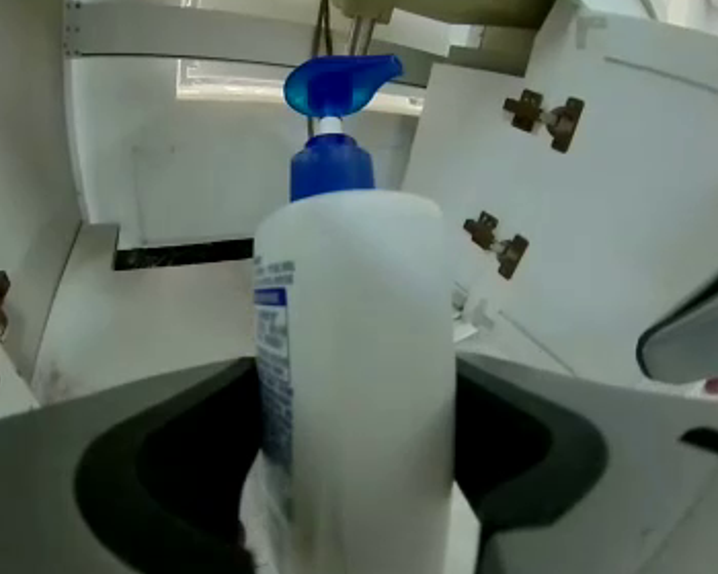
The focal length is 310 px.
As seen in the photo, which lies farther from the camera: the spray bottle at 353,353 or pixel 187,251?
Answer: pixel 187,251
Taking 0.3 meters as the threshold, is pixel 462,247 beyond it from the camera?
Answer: Yep
